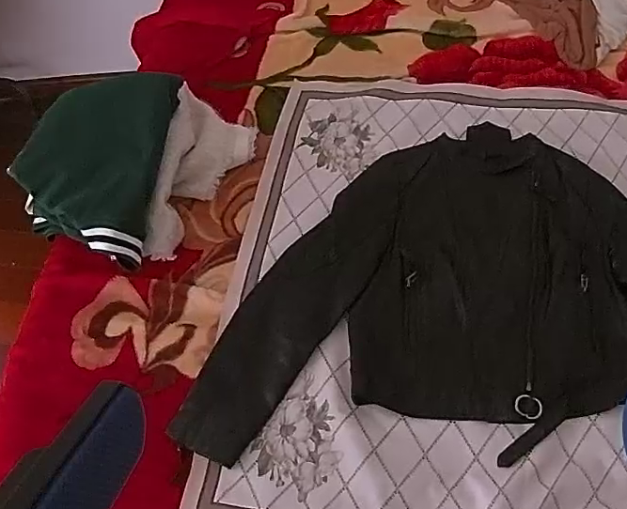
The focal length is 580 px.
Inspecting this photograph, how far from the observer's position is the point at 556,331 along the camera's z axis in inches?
30.14

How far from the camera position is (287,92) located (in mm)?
1049

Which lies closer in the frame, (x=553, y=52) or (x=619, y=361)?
(x=619, y=361)

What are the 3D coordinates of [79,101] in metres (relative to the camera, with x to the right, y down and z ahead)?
(-0.406, -0.254, 0.910)

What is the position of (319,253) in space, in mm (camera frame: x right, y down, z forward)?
(8, -2, 861)

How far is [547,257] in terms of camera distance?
0.831m

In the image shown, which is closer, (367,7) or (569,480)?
(569,480)

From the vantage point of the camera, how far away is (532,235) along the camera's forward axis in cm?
85.0

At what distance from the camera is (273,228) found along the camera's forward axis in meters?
0.900

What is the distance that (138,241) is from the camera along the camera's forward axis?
33.18 inches

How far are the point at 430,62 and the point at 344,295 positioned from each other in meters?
0.527

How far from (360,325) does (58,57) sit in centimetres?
158.2

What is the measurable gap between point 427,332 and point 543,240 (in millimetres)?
244

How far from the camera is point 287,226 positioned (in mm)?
898

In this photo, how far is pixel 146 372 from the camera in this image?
0.795 metres

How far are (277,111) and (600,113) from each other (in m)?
0.607

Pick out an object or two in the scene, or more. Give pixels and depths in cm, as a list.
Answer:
- green jacket [97,169]: 86.4 cm
- black leather jacket [473,291]: 81.4 cm
- white diamond-patterned cloth [454,479]: 67.7 cm

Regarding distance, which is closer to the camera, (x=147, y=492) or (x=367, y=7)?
(x=147, y=492)
